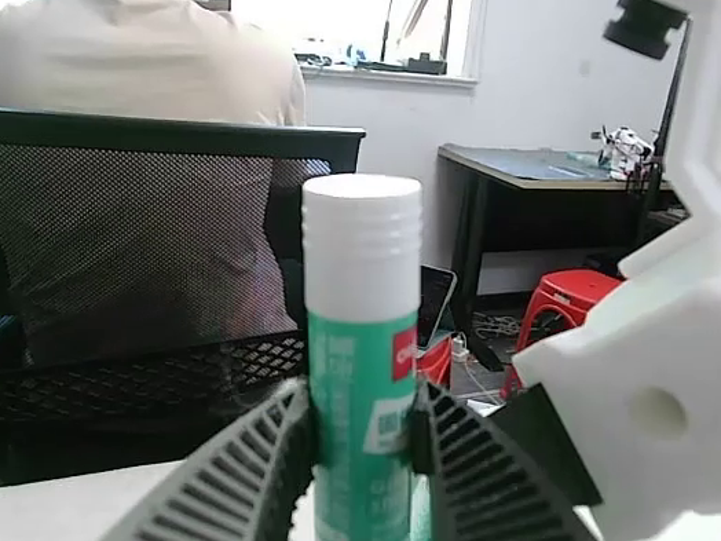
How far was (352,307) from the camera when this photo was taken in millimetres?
112

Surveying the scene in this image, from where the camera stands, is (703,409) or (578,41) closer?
(703,409)

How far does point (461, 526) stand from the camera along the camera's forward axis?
8.9cm

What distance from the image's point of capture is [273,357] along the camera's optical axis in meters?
0.753

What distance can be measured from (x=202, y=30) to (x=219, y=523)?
0.699 metres

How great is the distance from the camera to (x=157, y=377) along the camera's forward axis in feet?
2.326

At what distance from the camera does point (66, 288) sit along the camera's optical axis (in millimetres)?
653

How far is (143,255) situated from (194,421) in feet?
0.695

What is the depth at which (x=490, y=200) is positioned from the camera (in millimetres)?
2221

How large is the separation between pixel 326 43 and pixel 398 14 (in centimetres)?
27.9

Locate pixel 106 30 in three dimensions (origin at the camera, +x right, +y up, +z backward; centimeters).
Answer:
(-26.7, 25.2, -66.0)

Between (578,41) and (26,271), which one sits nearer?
(26,271)

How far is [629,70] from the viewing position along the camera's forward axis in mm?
2474

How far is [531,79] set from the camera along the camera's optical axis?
235.6cm

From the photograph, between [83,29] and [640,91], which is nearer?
[83,29]

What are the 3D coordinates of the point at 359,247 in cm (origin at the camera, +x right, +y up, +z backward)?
(0.0, 0.4, -10.9)

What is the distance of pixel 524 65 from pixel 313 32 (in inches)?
31.44
